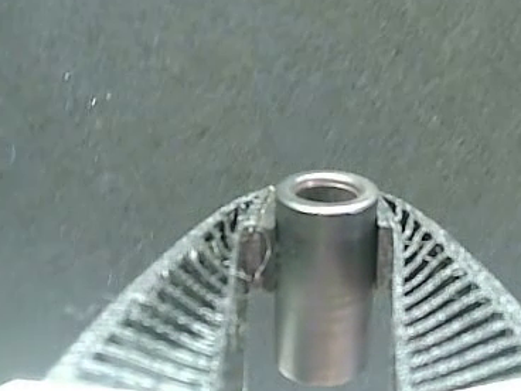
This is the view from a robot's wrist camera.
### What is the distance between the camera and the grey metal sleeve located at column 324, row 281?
4.8 in

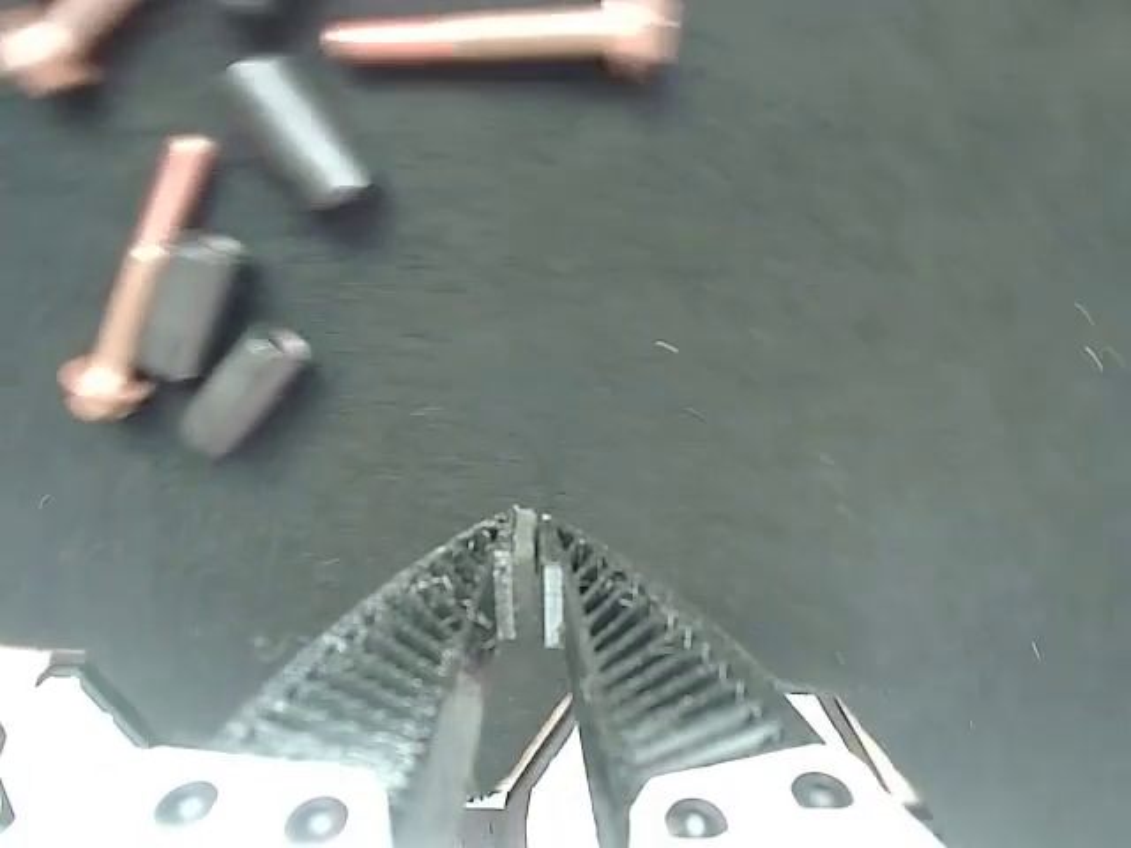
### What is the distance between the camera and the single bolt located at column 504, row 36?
7.2 in

